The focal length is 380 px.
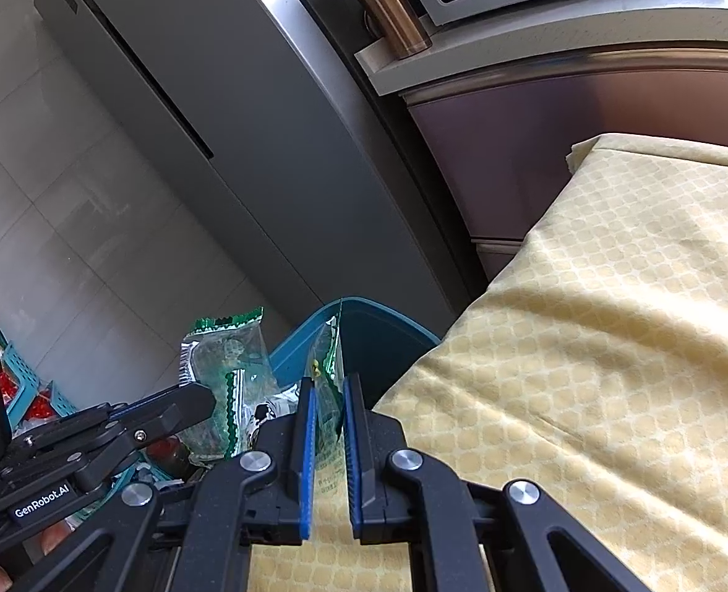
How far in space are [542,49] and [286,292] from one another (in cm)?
112.7

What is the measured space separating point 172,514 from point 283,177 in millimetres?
781

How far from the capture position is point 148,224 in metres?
1.189

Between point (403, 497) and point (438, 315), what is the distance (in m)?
0.792

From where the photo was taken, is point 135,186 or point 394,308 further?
point 135,186

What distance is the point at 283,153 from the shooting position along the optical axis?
0.698m

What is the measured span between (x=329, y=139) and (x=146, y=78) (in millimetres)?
577

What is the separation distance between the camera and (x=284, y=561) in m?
0.159

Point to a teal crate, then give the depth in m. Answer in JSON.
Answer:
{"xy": [31, 387], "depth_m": 0.787}

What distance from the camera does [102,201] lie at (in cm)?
106.3

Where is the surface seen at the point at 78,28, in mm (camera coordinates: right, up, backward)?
(-810, 798, -661)

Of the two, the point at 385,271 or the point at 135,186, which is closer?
the point at 385,271

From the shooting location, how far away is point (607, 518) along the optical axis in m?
0.107

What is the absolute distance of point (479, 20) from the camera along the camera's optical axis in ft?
1.679

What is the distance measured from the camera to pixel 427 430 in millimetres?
182

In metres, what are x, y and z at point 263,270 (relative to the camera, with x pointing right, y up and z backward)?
(-0.346, 0.090, -1.282)

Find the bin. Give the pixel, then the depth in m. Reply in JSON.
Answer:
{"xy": [360, 328], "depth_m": 0.394}

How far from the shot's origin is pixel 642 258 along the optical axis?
0.574ft

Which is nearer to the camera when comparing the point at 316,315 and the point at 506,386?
the point at 506,386
